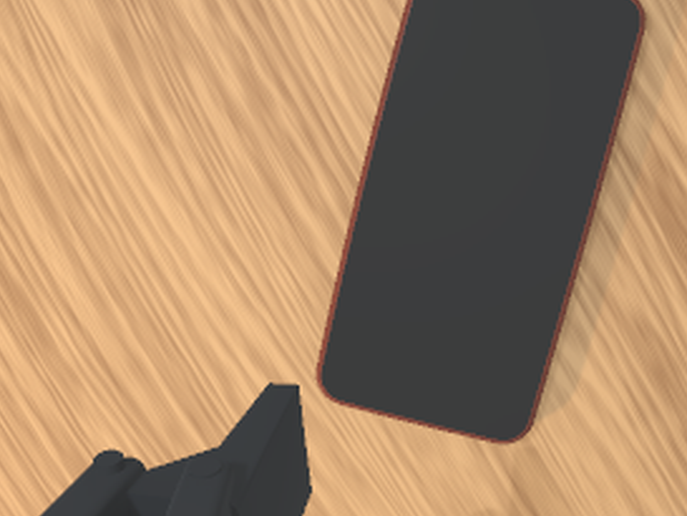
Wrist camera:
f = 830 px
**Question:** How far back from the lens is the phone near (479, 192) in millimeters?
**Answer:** ~247 mm.

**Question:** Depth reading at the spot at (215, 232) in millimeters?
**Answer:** ~271 mm.

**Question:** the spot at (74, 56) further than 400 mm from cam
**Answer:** No.

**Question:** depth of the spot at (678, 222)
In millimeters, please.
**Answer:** ~246 mm.

